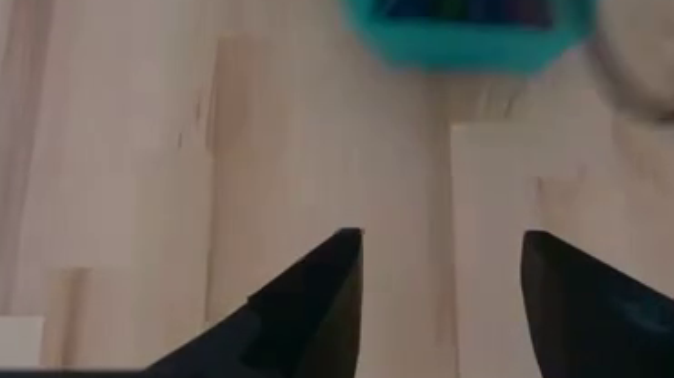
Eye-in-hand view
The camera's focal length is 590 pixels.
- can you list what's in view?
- there's a teal container with dark stuff inside, a pale round-edged object, a bit of something white at the left edge, and two black gripper fingers over a light wood surface.
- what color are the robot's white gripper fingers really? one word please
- black
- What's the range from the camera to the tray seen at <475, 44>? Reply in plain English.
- 34.3 cm, roughly.
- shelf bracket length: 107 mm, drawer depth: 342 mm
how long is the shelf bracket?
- the shelf bracket is 107 mm long.
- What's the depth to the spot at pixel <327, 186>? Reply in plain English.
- Close to 34.1 cm.
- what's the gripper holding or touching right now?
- nothing, it's empty
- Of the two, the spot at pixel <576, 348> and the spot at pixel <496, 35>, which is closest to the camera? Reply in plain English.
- The spot at pixel <576, 348>.
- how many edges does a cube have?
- twelve edges
